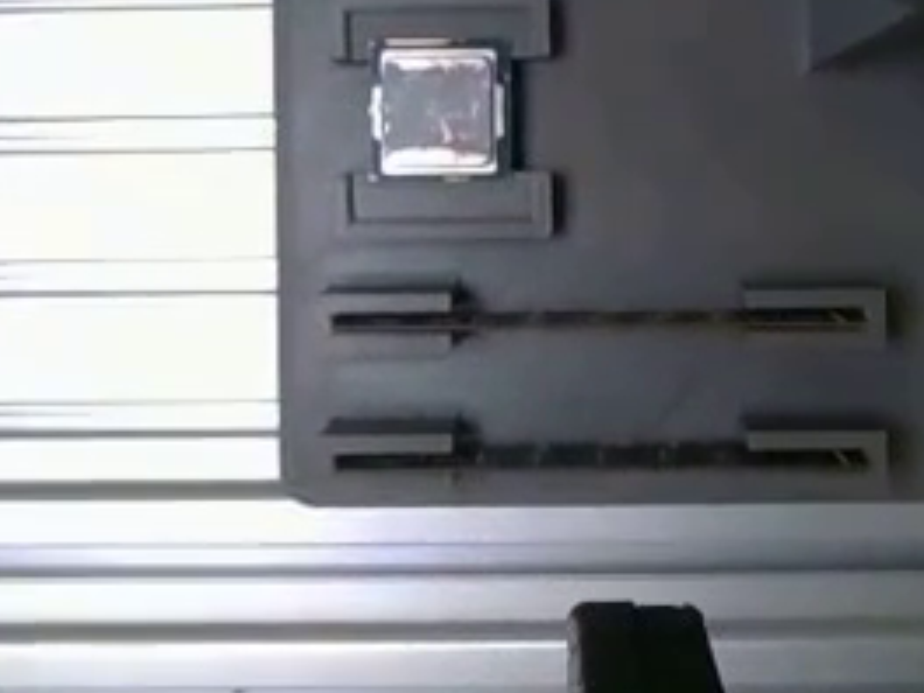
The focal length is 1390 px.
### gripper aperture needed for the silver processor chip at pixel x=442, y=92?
about 0.035 m

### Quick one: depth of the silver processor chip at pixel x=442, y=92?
about 0.359 m

